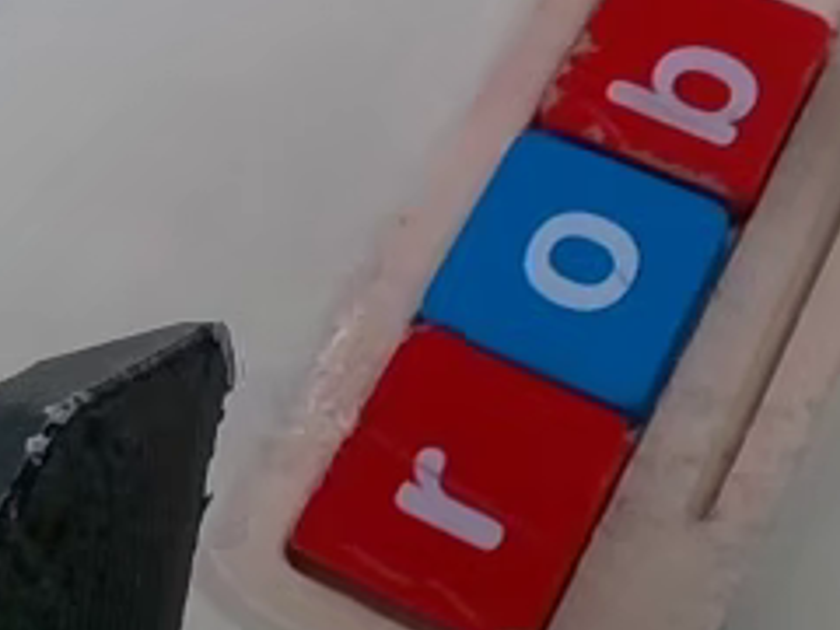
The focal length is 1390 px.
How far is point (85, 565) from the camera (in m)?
0.075
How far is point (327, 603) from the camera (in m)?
0.164
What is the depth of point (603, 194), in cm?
18.1
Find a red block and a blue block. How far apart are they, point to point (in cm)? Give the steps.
Red block: at (456, 505), depth ≈ 16.3 cm
Blue block: at (582, 267), depth ≈ 17.6 cm
Gap across the image ≈ 3.2 cm
Depth gap = 17.6 - 16.3 = 1.3 cm
Total distance = sqrt(gap across the image^2 + depth gap^2) = sqrt(3.2^2 + 1.3^2) = 3.5 cm
